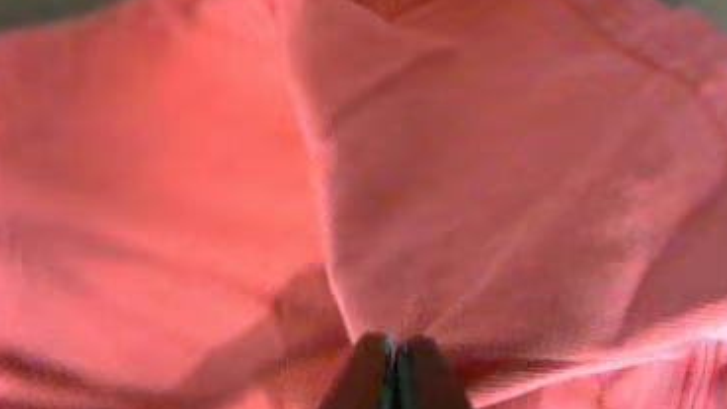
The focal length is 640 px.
1. How far off is the spot at 346,113 from whoever took this picture? In cm, please. Leave out the unit.
20.3
2. Could you check which is nearer to the camera, the spot at 569,103 or the spot at 113,315?
spot at 569,103
3. What is the Euclidean distance between the spot at 605,101 and the spot at 346,113? In cm, please. Leave out the unit.
7.8
4. Of the two, the spot at 28,36 and the spot at 605,101, which is closest to the camera?
spot at 605,101
5. What depth would a depth sensor at the camera report for the spot at 196,117? In cm, please. Leave out the unit.
24.5
6. Between the spot at 113,315 and the spot at 196,117, how far is it? In cm, please. Leave out the unit.
10.1
7. I want to know how far the spot at 569,103 is from the spot at 168,115. In cm, please. Leave out the unit.
14.9
